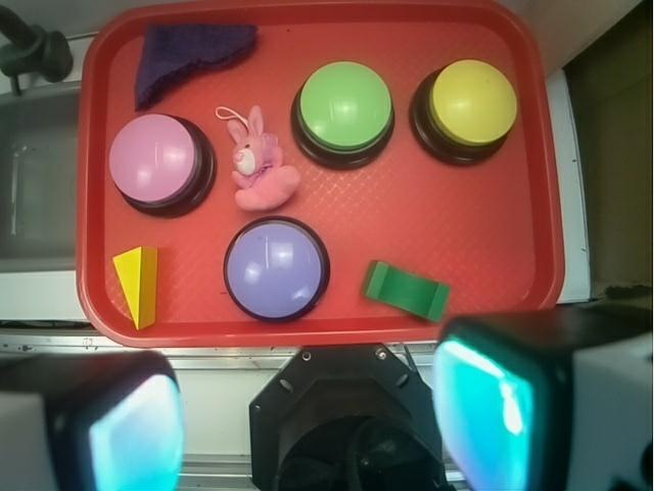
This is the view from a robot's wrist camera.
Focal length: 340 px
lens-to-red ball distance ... not in frame
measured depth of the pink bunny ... 10 inches
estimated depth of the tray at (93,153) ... 11 inches
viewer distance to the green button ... 10 inches
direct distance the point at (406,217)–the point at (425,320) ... 3 inches
